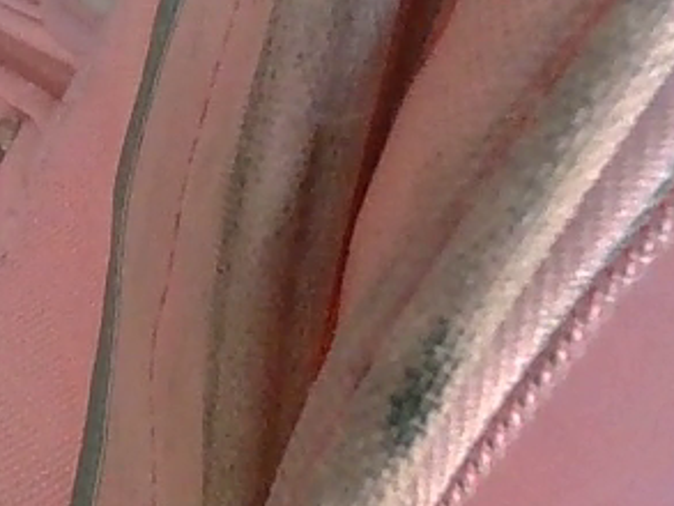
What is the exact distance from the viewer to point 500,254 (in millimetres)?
64

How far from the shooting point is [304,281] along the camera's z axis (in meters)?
0.082

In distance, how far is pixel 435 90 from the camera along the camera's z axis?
0.077m

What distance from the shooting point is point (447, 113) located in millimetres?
74

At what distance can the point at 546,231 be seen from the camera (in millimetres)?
64

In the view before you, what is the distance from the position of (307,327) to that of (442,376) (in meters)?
0.021

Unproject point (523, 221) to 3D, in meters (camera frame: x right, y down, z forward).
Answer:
(0.013, -0.002, 0.065)

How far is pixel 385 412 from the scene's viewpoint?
0.209 feet

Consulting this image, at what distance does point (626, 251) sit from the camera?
6.4 cm

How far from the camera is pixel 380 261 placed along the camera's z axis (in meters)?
0.072

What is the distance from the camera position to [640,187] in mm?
64

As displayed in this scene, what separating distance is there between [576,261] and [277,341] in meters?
0.028

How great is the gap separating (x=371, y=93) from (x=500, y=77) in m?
0.016

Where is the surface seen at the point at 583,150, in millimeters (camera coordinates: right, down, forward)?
(16, -7, 64)

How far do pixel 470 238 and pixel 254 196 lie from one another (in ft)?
0.081

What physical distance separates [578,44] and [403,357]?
2.6 cm

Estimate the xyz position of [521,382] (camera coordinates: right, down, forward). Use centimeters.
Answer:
(1.2, 0.9, 6.4)
